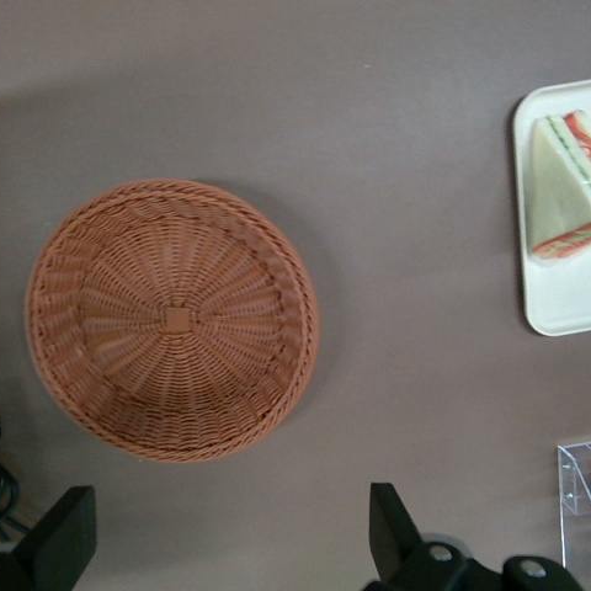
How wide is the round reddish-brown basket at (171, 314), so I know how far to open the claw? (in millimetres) 290 millimetres
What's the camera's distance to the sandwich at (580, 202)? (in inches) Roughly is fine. Depth: 17 inches.
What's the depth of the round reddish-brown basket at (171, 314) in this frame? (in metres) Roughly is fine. 0.51 metres or so.
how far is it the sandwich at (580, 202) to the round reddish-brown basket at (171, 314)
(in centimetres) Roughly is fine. About 42 centimetres.
